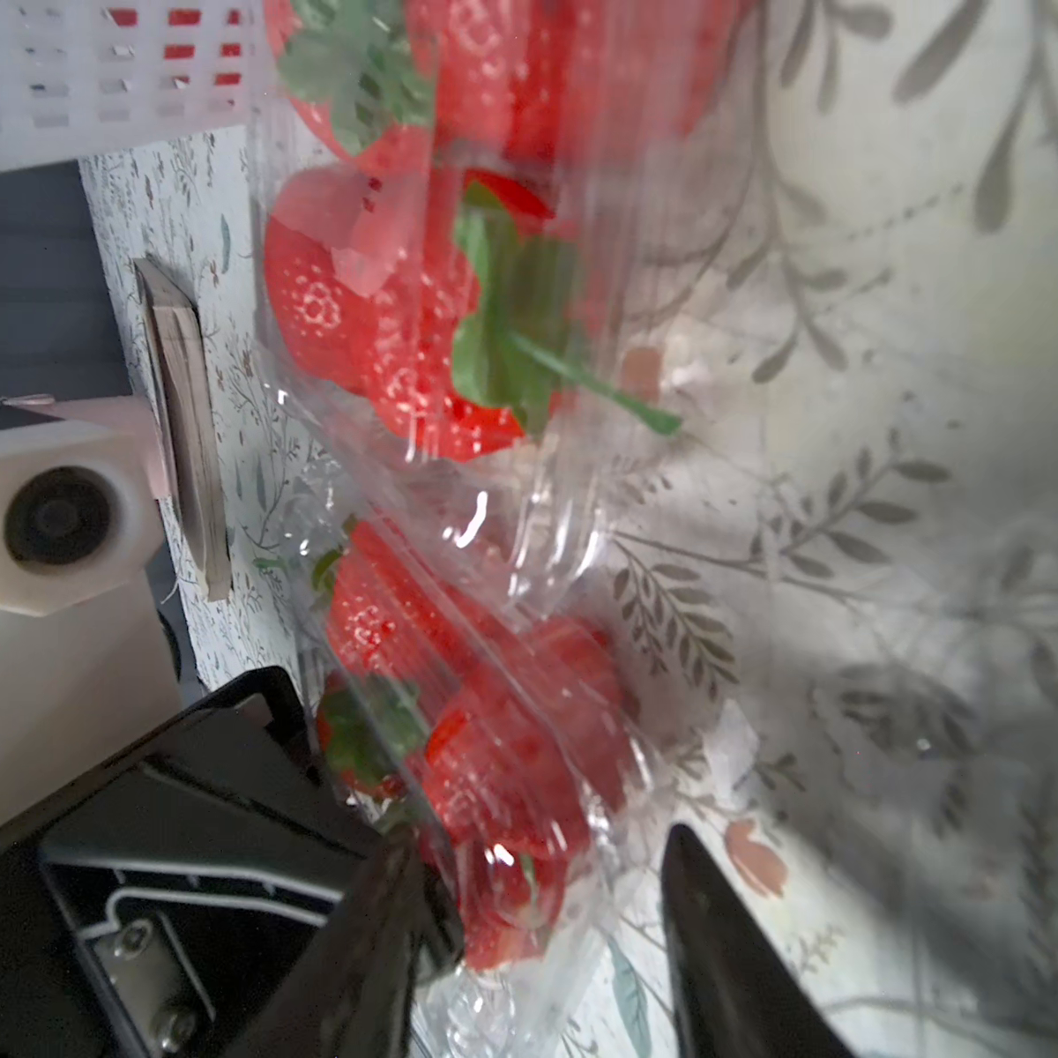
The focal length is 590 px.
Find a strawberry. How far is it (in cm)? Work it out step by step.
Pixel: (504, 769)
Endpoints: (455, 839), (614, 664)
Apparent size = sqrt((614 - 455)**2 + (839 - 664)**2) = 236 px
Real size ~ 4.2 cm
Distance from the camera = focal length * real size / apparent size = 590 * 4.2 / 236 = 10.5 cm
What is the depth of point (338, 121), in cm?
10.3
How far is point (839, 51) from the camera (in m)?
0.07
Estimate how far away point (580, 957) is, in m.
0.15
